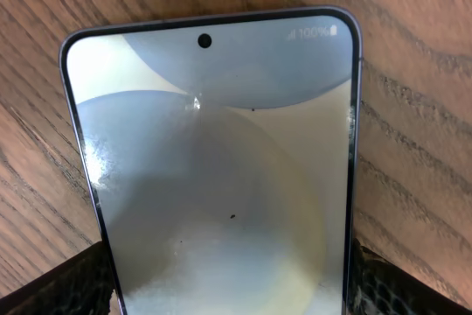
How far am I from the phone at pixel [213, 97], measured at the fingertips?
about 2.2 inches
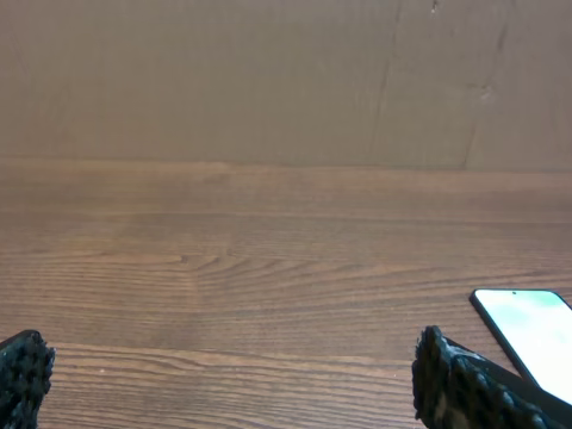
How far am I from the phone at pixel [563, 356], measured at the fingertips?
about 12.5 inches
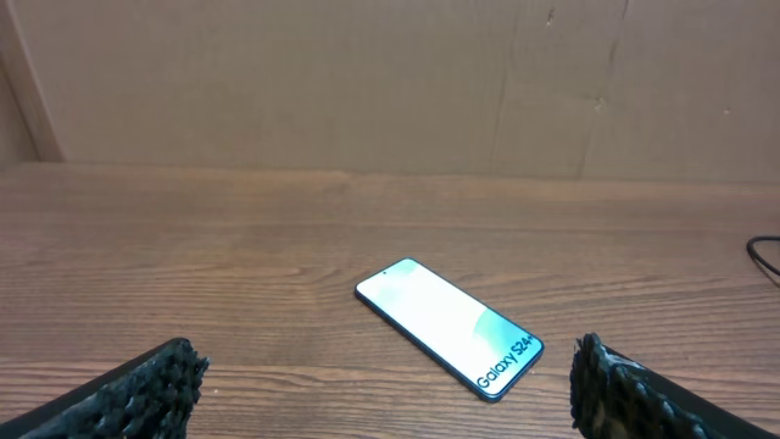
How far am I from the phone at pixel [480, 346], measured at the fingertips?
about 9.3 inches
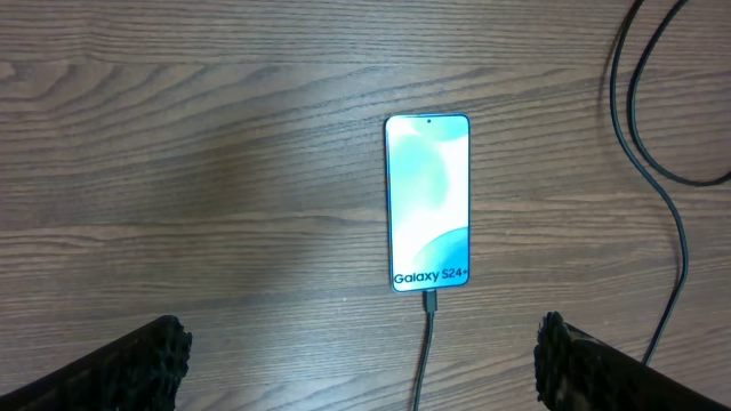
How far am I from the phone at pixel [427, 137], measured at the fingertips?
about 9.8 inches
